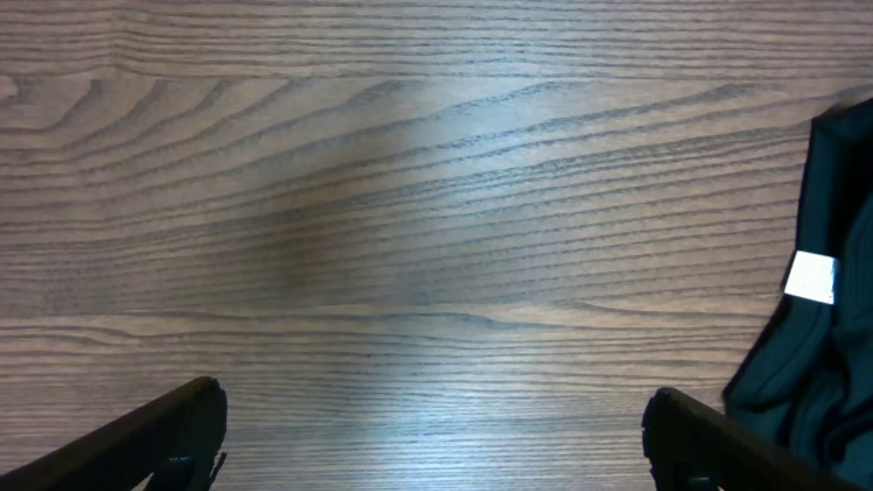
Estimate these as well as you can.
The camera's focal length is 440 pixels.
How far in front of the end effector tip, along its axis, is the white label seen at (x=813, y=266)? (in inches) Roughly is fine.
6 inches

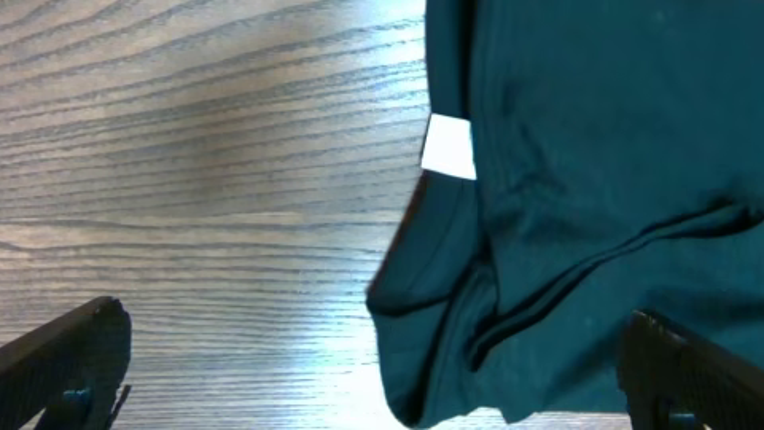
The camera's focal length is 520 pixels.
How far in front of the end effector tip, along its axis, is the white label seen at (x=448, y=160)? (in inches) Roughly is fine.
6 inches

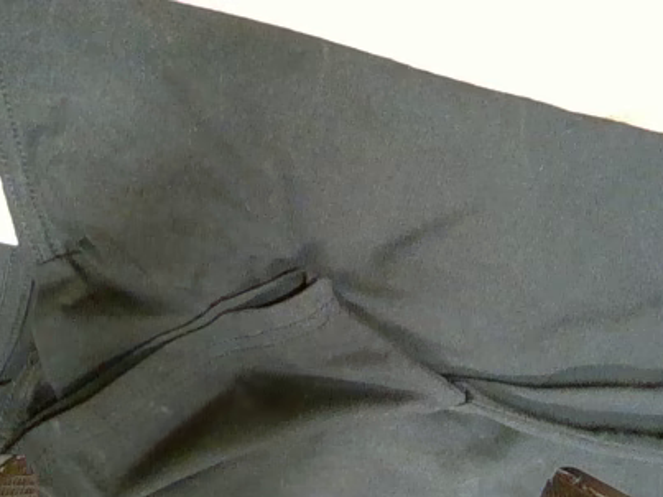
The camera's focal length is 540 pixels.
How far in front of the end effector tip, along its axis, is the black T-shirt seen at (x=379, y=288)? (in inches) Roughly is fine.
6 inches

